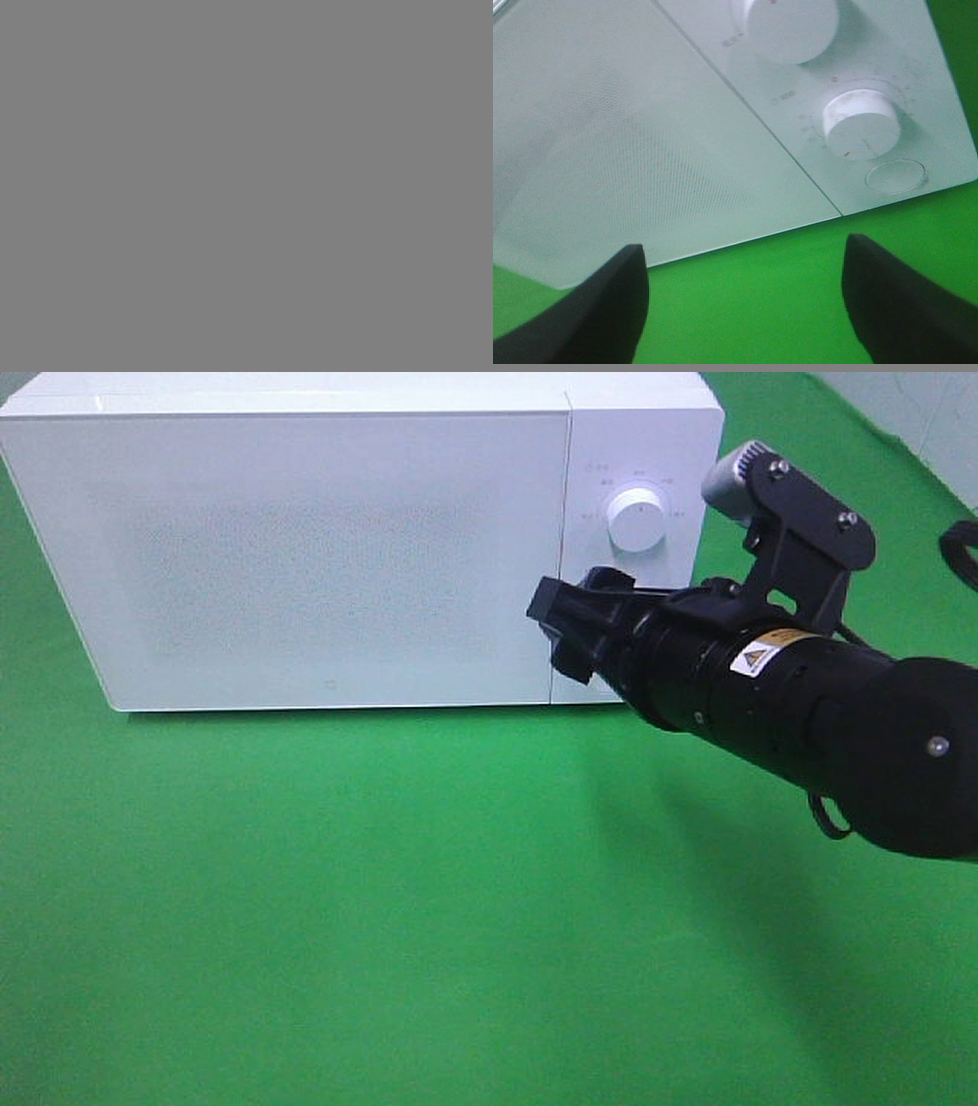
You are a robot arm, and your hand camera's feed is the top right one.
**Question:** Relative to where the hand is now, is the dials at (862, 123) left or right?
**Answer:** Right

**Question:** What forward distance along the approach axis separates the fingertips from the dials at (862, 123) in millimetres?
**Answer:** ~81 mm

